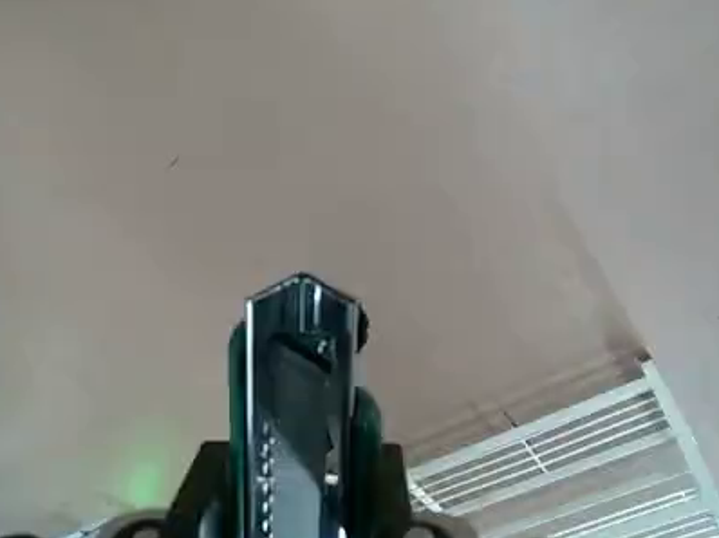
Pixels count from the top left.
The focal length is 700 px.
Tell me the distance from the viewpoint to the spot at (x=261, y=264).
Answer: 57.5 cm
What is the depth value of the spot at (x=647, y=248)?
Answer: 59.6 cm
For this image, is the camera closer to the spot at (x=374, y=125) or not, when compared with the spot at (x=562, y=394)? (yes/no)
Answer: Yes
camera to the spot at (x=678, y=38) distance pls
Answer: 47.3 cm
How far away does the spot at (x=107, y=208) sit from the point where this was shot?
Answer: 52.8 cm
